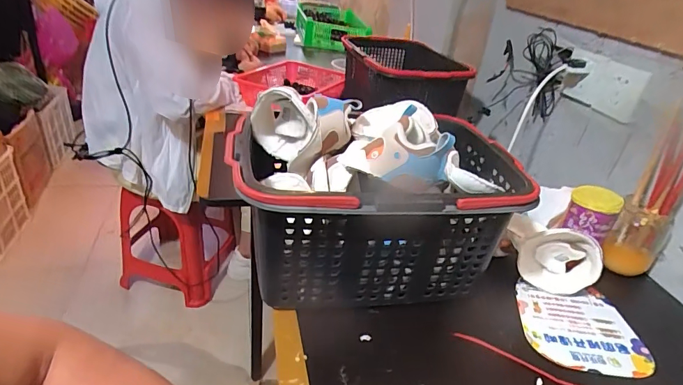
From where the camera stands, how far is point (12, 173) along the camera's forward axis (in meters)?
1.628

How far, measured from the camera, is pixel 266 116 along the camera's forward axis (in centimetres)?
58.3

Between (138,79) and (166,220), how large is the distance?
0.805 metres

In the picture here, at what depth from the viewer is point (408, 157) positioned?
1.373ft

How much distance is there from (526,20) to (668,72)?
0.418m

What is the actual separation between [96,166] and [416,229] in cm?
213.0

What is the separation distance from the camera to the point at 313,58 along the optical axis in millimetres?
1631

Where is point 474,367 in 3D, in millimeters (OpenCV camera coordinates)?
(152, 200, 479)

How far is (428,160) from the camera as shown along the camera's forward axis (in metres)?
0.427

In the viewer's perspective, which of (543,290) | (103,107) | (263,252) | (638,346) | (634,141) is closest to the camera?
(263,252)

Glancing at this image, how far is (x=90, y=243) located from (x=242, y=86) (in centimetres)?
141.5

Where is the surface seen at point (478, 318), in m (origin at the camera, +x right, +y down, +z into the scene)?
(0.177, 0.163, 0.543)

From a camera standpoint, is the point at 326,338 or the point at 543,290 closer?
the point at 326,338

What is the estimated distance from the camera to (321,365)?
0.463 meters

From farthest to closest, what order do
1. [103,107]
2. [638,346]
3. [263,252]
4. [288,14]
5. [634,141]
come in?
[288,14]
[103,107]
[634,141]
[638,346]
[263,252]

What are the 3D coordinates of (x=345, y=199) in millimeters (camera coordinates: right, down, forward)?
(4, 7, 421)

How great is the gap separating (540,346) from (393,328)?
18.2cm

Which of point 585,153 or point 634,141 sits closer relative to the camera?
point 634,141

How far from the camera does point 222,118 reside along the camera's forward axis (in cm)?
106.1

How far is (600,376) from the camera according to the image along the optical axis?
19.36 inches

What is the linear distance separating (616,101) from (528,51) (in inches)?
8.44

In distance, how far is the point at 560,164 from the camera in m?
0.885

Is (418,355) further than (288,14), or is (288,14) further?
(288,14)
